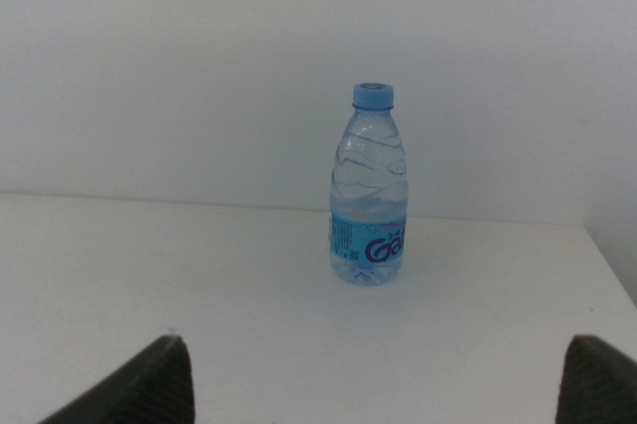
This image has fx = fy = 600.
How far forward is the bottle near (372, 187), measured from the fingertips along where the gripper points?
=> That'd be 14.3 inches.
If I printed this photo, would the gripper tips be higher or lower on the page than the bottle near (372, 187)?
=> The gripper tips are lower in the photo.
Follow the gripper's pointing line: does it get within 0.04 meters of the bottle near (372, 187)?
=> no
